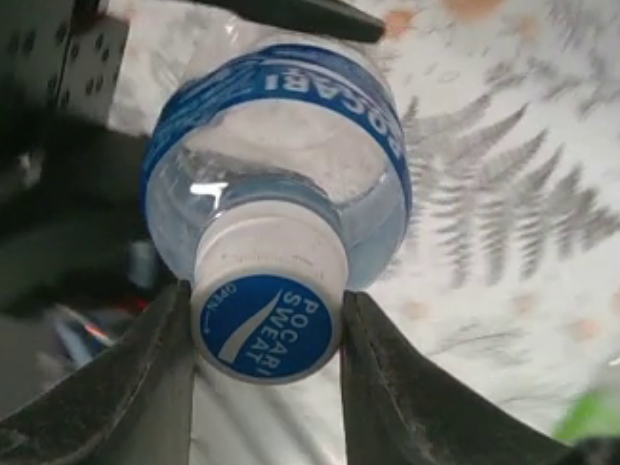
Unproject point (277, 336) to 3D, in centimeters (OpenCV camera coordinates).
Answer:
(-0.5, 1.6, 11.4)

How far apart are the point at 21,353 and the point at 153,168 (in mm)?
516

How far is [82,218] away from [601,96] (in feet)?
0.887

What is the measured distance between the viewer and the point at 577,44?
37.9 cm

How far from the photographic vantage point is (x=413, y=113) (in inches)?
17.04

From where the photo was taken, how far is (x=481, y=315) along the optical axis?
15.19 inches

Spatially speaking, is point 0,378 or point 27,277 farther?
point 0,378

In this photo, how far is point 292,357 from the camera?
10.4 cm

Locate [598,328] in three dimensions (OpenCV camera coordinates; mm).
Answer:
(131, 44, 349)

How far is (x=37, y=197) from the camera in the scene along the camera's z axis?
0.201 m

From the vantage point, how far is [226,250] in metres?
0.142

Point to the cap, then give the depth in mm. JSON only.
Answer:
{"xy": [266, 319], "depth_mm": 123}

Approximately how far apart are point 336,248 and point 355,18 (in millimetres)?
97

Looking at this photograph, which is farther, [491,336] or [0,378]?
[0,378]

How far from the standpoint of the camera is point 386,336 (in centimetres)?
11.8

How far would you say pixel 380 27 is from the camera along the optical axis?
22.8cm

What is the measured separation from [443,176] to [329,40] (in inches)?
8.65

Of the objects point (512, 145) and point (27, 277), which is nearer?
point (27, 277)
